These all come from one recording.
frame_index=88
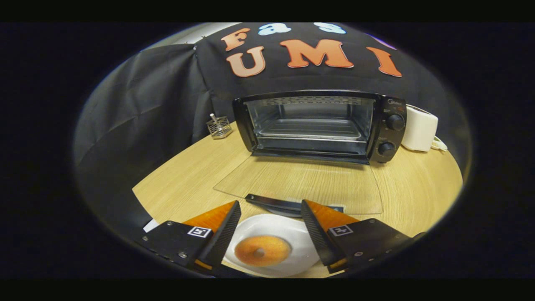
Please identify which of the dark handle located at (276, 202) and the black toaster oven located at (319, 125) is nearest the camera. the dark handle
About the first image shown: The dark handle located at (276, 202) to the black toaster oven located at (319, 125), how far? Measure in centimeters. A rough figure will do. about 27 centimetres
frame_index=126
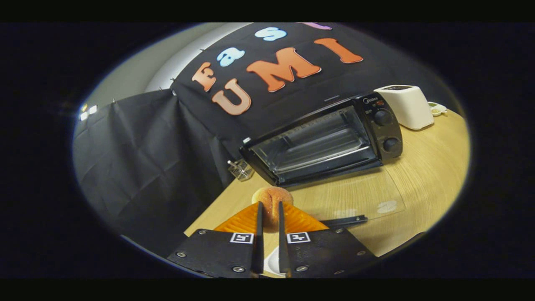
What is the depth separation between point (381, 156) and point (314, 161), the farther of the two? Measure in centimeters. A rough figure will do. about 10 centimetres
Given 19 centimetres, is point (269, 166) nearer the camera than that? nope
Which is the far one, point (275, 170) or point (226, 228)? point (275, 170)
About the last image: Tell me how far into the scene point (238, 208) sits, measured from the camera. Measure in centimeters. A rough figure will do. about 51 centimetres
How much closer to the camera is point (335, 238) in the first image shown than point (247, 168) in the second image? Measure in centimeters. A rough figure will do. 73 centimetres
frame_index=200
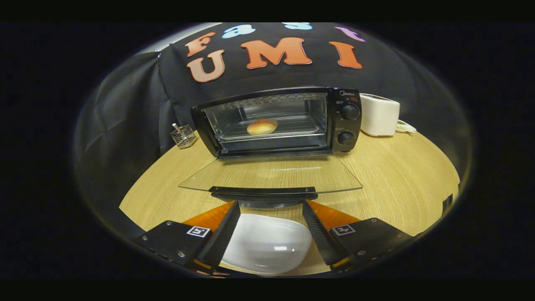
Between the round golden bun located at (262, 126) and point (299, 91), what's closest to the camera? point (299, 91)
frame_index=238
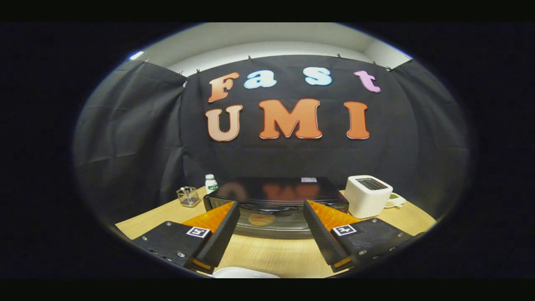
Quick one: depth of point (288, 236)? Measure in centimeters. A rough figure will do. about 30 centimetres
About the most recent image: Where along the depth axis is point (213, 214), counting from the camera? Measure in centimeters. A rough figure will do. about 11 centimetres
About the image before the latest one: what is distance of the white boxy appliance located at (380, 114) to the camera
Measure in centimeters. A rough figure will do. about 29 centimetres
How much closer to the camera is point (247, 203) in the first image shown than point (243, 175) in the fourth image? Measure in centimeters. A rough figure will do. 58 centimetres
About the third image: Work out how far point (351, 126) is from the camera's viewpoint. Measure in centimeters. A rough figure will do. about 24 centimetres
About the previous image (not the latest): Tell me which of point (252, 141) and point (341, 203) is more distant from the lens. point (252, 141)
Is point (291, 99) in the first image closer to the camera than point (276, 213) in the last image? yep
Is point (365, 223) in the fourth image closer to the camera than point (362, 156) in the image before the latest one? yep
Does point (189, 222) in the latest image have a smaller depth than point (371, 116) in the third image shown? yep
